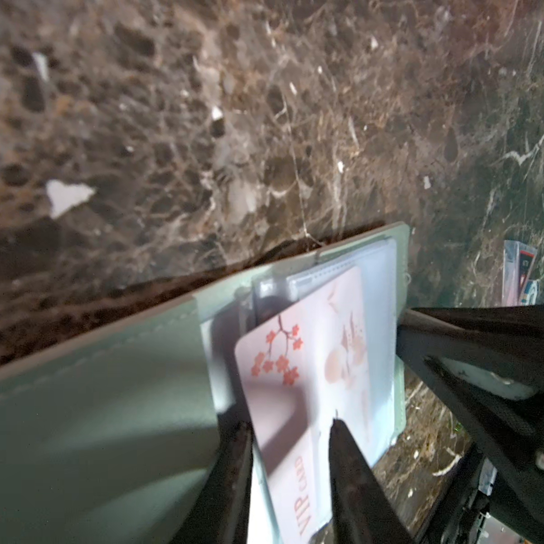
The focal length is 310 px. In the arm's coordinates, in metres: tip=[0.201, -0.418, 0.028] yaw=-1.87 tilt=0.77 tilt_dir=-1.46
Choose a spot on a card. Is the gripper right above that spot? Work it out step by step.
Card: at (309, 344)
Where the gripper would land: (280, 435)
Error right in the picture: about 0.012 m
Error up in the picture: about 0.025 m
Picture right, in the arm's axes = (cos(yaw), sin(yaw)) = (cos(-1.87), sin(-1.87)) = (-0.295, -0.956)
Picture up, in the arm's axes = (-sin(yaw), cos(yaw)) = (0.956, -0.295)
Move = error right * picture right + error up * picture up = 0.012 * (-0.295, -0.956) + 0.025 * (0.956, -0.295) = (0.020, -0.019) m
Target = tip + move = (0.201, -0.418) + (0.020, -0.019) = (0.221, -0.437) m
Length of the move = sqrt(0.020^2 + (-0.019)^2) = 0.028 m
Lined up (within 0.02 m)? 0.028 >= 0.02, so no
